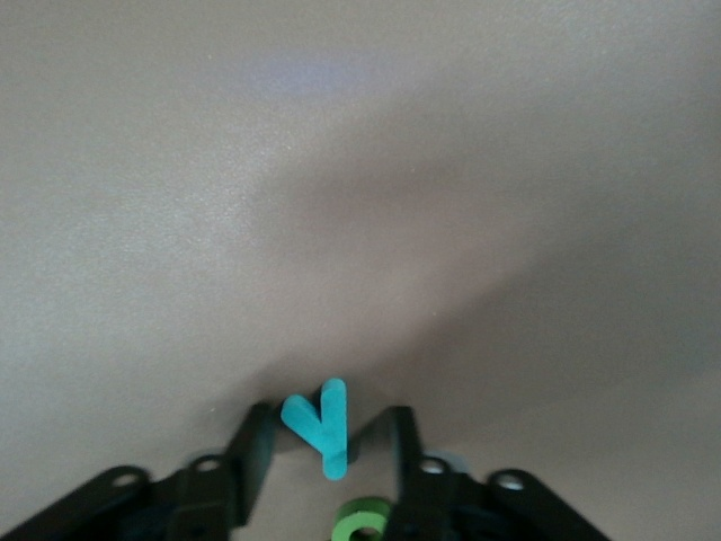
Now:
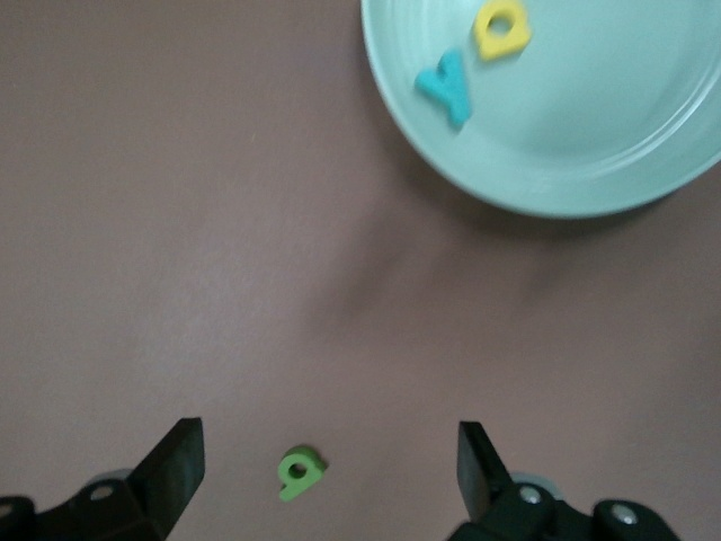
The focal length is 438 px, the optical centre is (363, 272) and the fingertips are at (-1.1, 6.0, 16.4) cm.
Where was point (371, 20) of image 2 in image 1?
out of view
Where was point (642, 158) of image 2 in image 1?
out of view
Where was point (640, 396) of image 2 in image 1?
out of view
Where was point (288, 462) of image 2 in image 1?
[347, 527]
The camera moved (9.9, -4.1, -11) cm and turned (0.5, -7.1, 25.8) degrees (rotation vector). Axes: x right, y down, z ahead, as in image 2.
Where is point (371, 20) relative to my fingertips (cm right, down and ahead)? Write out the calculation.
In image 1: out of view, so can't triangulate
Depth by eye ≈ 19.6 cm
Right of the camera = (x − centre x) × depth ÷ focal length = (371 − 363) × 19.6 ÷ 438 = 0.4 cm
Down from the camera = (y − centre y) × depth ÷ focal length = (20 − 272) × 19.6 ÷ 438 = -11.3 cm
From the fingertips = (right, down, depth) − fingertips = (0.4, -11.3, 19.6) − (-1.1, 6.0, 16.4) = (1.5, -17.3, 3.2) cm
Between the fingers? no
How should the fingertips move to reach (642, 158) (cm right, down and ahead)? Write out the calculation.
In image 1: out of view, so can't triangulate
Depth by eye ≈ 21.6 cm
Right of the camera ≈ 14.0 cm
Down from the camera ≈ -5.7 cm
From the fingertips = (right, down, depth) − fingertips = (14.0, -5.7, 21.6) − (-1.1, 6.0, 16.4) = (15.1, -11.7, 5.2) cm
Between the fingers? no
